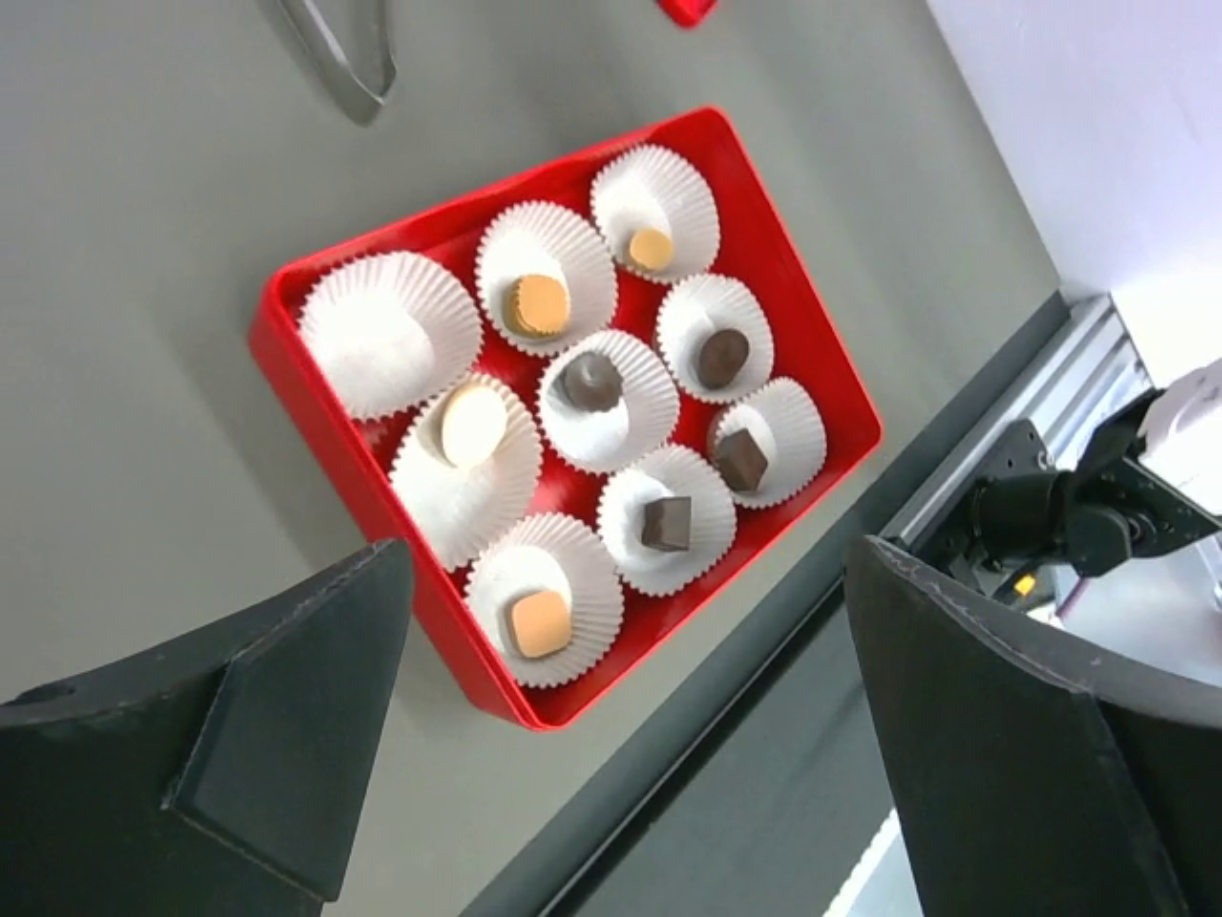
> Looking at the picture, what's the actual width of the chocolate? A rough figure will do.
Around 32 millimetres, I'd say.
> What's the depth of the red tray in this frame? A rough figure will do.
Roughly 287 millimetres from the viewpoint.
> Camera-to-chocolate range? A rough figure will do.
Looks like 360 millimetres.
